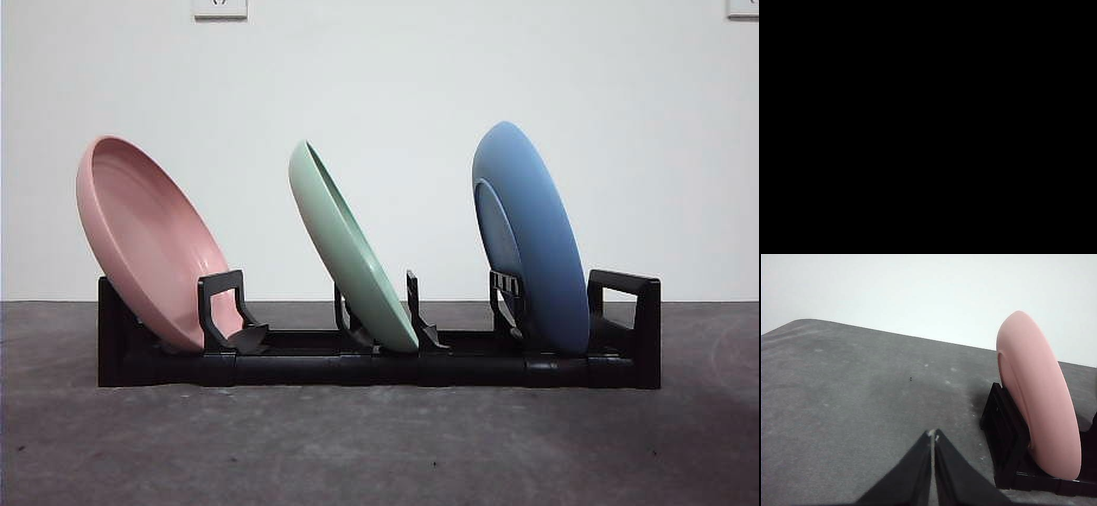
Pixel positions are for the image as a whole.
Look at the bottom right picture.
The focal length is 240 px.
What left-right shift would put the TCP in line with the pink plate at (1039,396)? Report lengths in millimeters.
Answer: The TCP must translate sideways to align with the pink plate at (1039,396), by 92 mm right.
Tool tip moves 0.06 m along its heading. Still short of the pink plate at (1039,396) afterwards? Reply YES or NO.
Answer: YES
